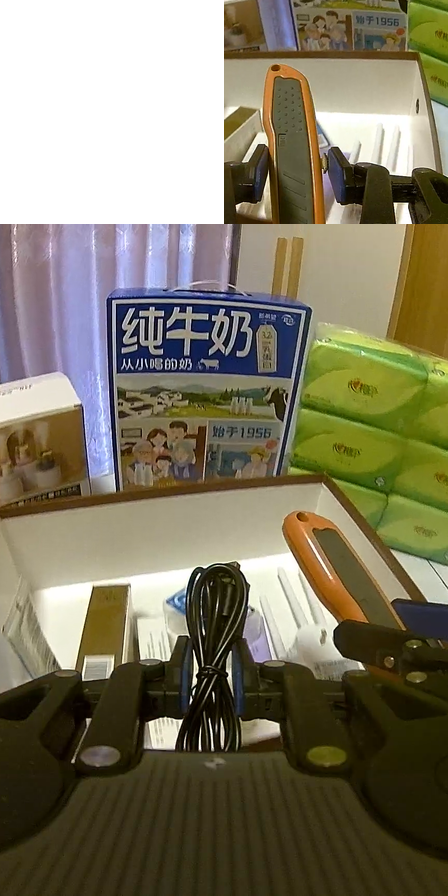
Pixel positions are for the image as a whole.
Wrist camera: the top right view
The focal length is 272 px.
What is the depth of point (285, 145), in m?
0.139
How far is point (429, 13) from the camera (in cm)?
34.0
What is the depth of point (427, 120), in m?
0.268
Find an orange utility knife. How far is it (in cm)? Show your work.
Position in the image: (291, 145)
Edges: (269, 147), (317, 143)
Size in pixels = √((317 - 269)² + (147 - 143)²) = 48 px
Actual size ≈ 2.6 cm
Depth = focal length · actual size / size in pixels = 272 · 2.6 / 48 = 14.7 cm
